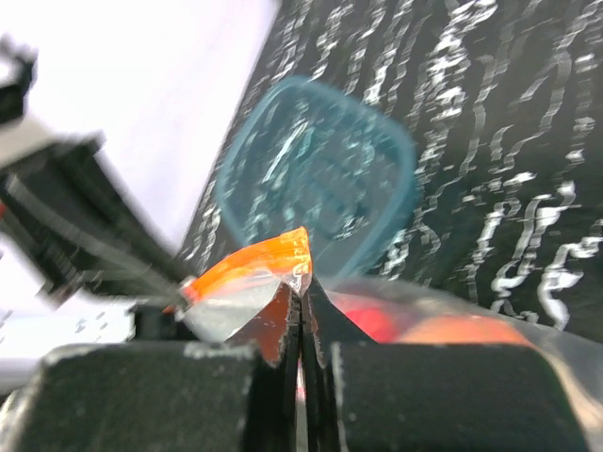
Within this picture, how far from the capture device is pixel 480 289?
0.369 meters

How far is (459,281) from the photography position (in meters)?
0.387

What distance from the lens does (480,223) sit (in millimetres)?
389

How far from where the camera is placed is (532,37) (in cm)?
40.8

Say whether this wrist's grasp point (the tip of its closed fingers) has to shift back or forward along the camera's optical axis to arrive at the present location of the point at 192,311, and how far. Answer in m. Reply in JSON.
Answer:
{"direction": "forward", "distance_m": 0.074}

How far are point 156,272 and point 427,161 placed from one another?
350mm

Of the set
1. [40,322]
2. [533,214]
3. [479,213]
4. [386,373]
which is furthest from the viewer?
[40,322]

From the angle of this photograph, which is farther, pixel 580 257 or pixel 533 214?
pixel 533 214

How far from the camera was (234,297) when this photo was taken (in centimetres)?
19.6

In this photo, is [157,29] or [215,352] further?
[157,29]

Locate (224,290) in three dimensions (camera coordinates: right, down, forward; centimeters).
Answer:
(-4.4, 3.3, 20.3)

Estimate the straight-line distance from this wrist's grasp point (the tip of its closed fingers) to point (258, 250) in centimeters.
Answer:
4.9

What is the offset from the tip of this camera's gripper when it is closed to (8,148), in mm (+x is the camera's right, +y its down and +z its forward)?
(-176, -68, 69)

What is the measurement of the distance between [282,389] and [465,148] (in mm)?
438

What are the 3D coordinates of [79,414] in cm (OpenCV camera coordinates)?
(-1.9, 1.5, 3.1)

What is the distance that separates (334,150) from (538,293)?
1.144 ft

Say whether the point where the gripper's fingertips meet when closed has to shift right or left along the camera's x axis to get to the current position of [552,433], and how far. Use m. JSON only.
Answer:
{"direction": "right", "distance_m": 0.022}

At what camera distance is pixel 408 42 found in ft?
1.762

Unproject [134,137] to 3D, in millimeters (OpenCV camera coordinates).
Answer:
(-363, -196, 779)

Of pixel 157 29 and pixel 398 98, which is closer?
pixel 398 98

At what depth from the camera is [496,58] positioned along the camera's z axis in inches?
16.99

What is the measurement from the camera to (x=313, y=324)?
9.0cm

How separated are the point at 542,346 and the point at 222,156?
700 millimetres

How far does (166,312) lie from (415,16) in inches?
23.03

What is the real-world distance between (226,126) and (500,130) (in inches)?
24.44

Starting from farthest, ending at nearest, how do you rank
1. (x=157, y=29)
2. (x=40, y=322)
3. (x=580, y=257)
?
(x=157, y=29) > (x=40, y=322) > (x=580, y=257)

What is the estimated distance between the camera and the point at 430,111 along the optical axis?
0.476 metres
